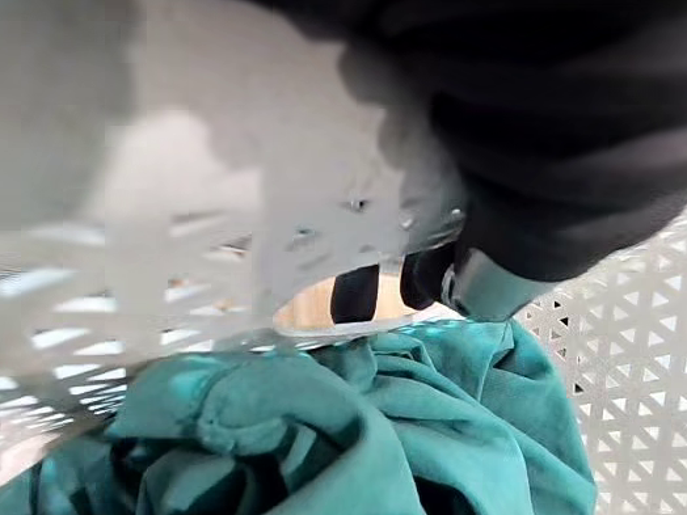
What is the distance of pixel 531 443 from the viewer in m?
0.130

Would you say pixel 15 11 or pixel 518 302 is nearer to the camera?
pixel 15 11

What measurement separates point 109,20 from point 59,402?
92 mm

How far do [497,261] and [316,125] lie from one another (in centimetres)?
4.4

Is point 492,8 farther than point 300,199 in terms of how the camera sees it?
No

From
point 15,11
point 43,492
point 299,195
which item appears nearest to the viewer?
point 15,11

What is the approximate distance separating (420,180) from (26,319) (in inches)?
2.67

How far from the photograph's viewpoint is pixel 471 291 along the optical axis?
91 mm

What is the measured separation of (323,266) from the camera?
0.082 metres

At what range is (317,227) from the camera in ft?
0.230

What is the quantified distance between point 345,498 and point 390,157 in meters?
0.071

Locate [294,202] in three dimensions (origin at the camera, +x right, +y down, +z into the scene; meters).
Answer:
(-0.008, -0.009, 0.063)

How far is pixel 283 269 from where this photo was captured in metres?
0.078

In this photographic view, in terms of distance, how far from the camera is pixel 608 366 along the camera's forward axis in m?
0.192

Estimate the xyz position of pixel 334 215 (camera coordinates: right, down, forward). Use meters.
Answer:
(-0.001, -0.007, 0.069)

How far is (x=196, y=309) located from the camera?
0.081 metres

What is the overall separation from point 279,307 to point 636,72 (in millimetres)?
74

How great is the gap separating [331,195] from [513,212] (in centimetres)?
2.9

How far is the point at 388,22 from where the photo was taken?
0.156 ft

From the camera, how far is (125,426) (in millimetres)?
99

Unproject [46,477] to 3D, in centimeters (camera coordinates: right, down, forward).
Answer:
(-8.3, 6.2, 11.4)

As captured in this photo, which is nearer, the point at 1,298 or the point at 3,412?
the point at 1,298

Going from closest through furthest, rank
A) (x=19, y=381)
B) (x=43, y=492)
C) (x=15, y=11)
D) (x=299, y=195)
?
(x=15, y=11), (x=299, y=195), (x=19, y=381), (x=43, y=492)
